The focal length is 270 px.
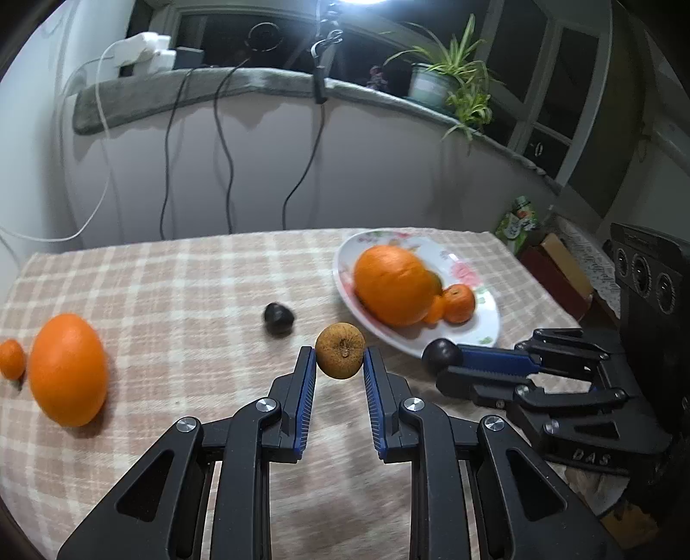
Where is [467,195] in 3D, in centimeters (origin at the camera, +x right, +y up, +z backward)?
(36.0, 25.7, -65.8)

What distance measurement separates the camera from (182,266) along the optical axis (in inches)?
9.03

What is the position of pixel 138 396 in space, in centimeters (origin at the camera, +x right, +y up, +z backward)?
(-14.1, -7.7, -13.4)

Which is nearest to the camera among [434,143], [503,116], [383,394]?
[383,394]

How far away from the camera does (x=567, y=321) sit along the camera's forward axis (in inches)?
12.80

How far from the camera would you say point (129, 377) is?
0.140 metres

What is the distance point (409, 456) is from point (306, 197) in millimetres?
494

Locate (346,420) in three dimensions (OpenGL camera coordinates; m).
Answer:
(0.004, -0.093, -0.167)

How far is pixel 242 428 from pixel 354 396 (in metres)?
0.128

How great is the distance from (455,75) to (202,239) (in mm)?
598

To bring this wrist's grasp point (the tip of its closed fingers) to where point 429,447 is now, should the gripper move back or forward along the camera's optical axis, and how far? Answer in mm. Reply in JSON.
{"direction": "back", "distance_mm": 71}

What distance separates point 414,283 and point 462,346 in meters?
0.059

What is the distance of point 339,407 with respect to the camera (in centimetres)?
17.4

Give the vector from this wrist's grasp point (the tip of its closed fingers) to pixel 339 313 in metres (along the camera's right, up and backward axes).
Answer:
(-0.001, 0.010, -0.110)

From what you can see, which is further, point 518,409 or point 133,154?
point 133,154

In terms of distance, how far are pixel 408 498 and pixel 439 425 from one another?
11.6cm

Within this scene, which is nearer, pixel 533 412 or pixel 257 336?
pixel 533 412

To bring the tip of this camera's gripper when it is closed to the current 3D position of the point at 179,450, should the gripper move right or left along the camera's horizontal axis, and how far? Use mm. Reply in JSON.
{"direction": "left", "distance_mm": 45}

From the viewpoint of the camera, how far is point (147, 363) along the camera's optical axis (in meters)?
0.154

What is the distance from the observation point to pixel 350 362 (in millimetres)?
119

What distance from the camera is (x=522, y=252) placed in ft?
2.511

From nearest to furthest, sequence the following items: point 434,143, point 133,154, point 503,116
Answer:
1. point 133,154
2. point 434,143
3. point 503,116

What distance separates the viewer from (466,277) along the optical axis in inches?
11.39

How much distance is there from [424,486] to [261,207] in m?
0.499

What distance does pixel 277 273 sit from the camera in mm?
260

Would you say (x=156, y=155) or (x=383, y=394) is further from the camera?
(x=156, y=155)

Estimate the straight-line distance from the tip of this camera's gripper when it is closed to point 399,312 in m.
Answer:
0.082
